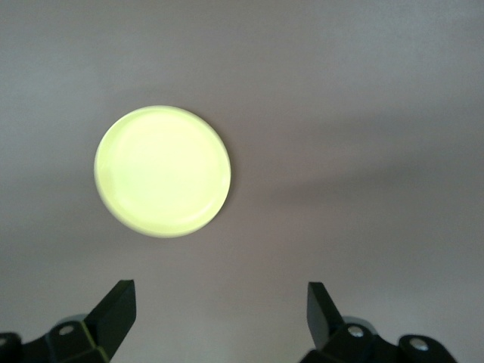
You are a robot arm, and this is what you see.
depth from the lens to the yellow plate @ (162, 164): 0.41 m
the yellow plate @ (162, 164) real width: 0.19 m
